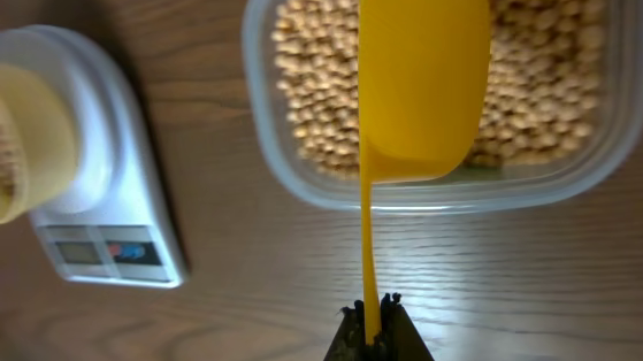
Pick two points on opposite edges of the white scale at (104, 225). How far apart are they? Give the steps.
True size ≈ 21.7 cm
Opposite edges: (47, 26), (119, 284)
Size in the image = sqrt((119 - 47)^2 + (284 - 26)^2) = 268 px
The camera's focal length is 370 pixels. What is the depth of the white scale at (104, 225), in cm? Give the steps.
Depth = focal length * true size / size in the image = 370 * 21.7 / 268 = 30.0 cm
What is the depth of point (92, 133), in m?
0.271
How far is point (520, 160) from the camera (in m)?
0.170
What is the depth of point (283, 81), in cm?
18.0
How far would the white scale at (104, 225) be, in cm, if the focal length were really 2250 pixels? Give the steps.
Depth = focal length * true size / size in the image = 2250 * 21.7 / 268 = 182.2 cm
